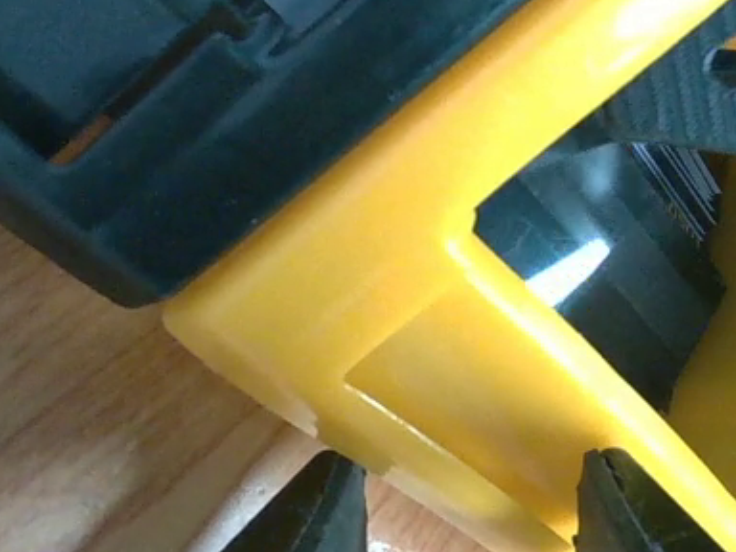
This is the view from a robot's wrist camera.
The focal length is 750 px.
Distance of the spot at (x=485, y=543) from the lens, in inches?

roughly 3.8in

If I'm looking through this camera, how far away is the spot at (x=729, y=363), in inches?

roughly 5.9in

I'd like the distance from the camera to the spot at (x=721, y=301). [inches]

roughly 6.4in

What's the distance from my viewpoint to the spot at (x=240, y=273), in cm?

roughly 7.1cm

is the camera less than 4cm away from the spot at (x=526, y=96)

nope

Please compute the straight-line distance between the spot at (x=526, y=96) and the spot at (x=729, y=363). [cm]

roughly 11.0cm

